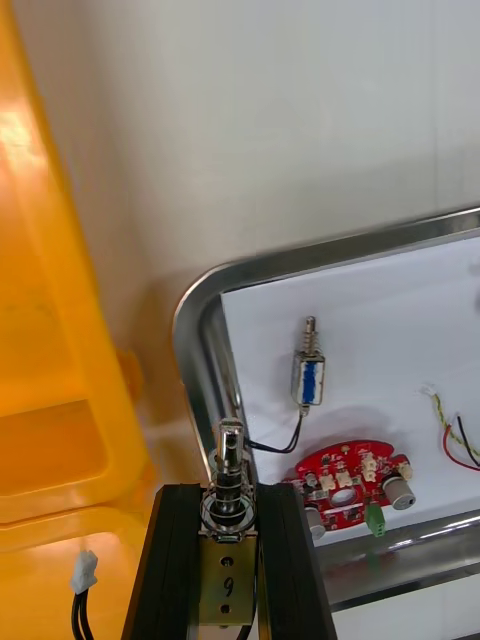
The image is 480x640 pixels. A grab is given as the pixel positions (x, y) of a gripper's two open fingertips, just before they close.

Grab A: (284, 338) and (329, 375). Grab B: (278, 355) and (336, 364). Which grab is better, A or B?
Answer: B

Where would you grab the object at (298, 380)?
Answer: [[276, 355], [337, 359]]

